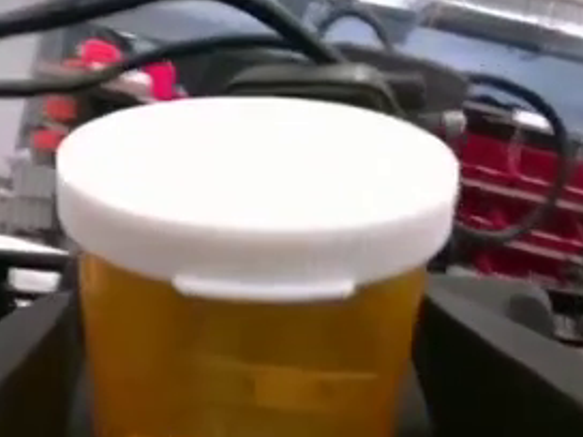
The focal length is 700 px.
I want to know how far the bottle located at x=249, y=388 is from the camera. Approximately 7.5 cm
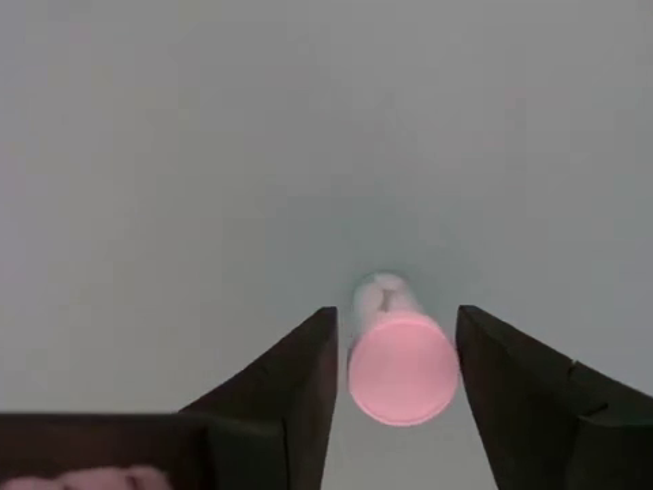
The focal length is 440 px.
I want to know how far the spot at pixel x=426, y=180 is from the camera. Approximately 15.0 cm
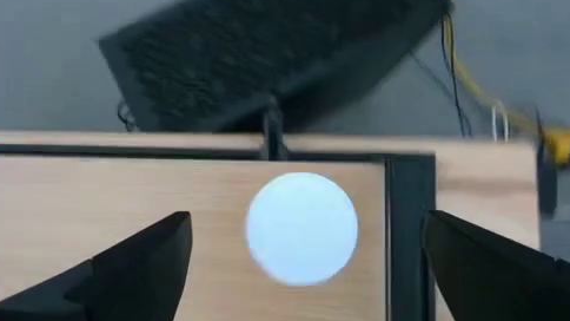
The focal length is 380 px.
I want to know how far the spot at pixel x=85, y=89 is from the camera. Approximately 59.6 cm
